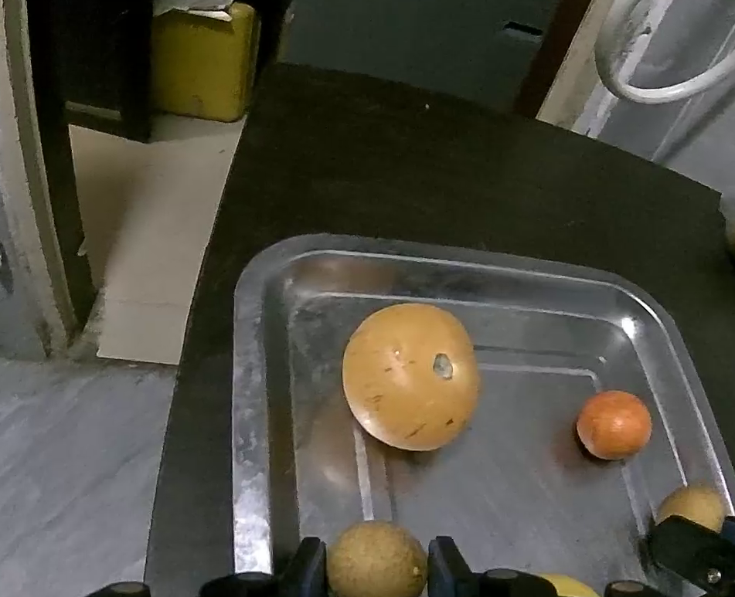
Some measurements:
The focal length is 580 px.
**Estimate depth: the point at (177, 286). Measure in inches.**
It's about 46.3 in away.

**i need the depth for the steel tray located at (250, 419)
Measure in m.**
Close to 0.175 m.

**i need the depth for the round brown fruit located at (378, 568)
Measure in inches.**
The camera is 5.1 in from the round brown fruit located at (378, 568).

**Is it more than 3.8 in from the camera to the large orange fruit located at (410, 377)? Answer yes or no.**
Yes.

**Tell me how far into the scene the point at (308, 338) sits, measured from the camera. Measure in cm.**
Somewhere near 22.0 cm.

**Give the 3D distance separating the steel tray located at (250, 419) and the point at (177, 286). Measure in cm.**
Roughly 106.7 cm.

